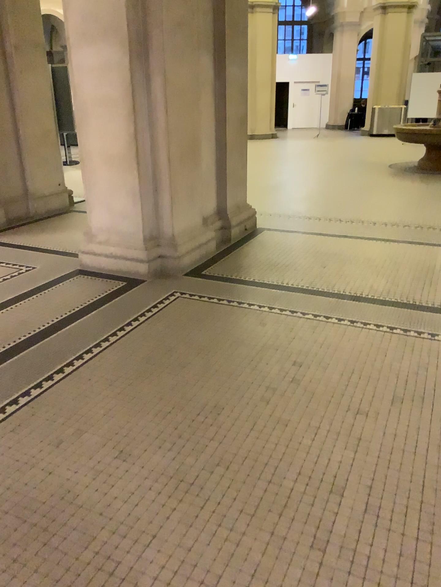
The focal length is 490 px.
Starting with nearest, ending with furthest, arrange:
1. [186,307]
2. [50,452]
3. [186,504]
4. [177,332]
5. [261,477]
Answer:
[186,504] → [261,477] → [50,452] → [177,332] → [186,307]

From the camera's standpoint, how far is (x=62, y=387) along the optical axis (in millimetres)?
2490

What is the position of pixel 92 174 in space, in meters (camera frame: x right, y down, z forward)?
(-1.05, -0.93, 4.03)

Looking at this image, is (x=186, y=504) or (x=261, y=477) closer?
(x=186, y=504)

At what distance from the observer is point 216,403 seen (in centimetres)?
234

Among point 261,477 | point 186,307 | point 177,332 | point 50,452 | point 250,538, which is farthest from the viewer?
point 186,307

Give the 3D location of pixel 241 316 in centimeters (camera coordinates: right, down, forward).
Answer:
(15, 20, 328)

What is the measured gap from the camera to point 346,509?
1728 mm

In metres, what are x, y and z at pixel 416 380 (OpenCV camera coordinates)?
(1.01, 0.48, 2.50)

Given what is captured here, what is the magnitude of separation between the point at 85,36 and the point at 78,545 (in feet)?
11.2

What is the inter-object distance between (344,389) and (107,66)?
2.85 metres

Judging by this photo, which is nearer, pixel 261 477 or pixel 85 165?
pixel 261 477

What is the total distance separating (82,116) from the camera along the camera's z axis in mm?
3869

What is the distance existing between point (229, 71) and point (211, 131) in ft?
2.19

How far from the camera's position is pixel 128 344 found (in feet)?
9.59

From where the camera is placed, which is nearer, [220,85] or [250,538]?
[250,538]

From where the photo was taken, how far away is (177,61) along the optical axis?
3.81 meters

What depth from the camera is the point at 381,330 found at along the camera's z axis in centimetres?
304

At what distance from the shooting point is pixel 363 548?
62.0 inches

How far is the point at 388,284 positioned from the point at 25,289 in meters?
2.81

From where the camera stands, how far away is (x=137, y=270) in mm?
3992

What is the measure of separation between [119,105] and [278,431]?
2.73 metres

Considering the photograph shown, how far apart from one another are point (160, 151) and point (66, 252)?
60.7 inches
